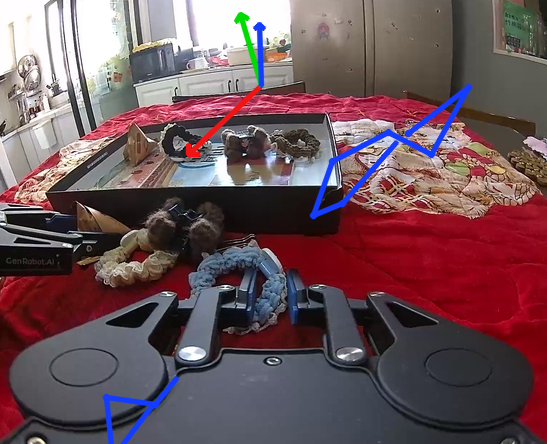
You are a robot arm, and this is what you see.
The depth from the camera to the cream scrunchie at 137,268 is 16.4cm.
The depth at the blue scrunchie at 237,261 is 15.4cm.
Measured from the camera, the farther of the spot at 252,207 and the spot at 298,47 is the spot at 298,47.
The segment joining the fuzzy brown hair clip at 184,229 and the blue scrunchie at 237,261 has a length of 4.9cm.
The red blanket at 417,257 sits 17.5cm from the camera.
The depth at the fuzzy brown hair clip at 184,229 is 17.7cm.
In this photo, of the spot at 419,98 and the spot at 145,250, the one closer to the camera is the spot at 145,250.
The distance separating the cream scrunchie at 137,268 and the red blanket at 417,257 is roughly 19.8cm.
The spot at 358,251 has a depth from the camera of 18.7cm.
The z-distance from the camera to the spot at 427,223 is 20.4cm.
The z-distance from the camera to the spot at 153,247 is 18.6cm.
